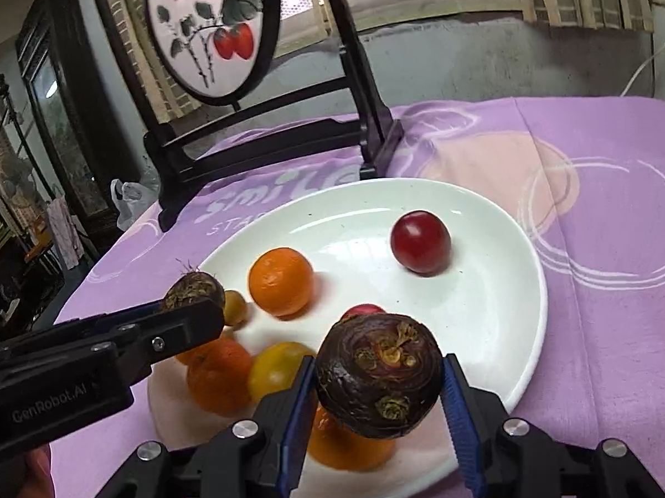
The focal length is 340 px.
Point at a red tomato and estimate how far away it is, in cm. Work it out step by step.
Location: (418, 239)
Edge pixels: (420, 211), (420, 273)
Apparent size = 273 - 211 = 62 px
Physical size: about 3.9 cm
Depth = focal length * physical size / apparent size = 340 * 3.9 / 62 = 21.4 cm
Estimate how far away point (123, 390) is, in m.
0.078
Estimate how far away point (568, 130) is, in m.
0.294
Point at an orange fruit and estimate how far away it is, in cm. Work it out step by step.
Location: (280, 277)
Edge pixels: (258, 305), (305, 258)
Apparent size = sqrt((305 - 258)^2 + (305 - 258)^2) = 66 px
Physical size: about 4.4 cm
Depth = focal length * physical size / apparent size = 340 * 4.4 / 66 = 22.7 cm
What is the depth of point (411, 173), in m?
0.331
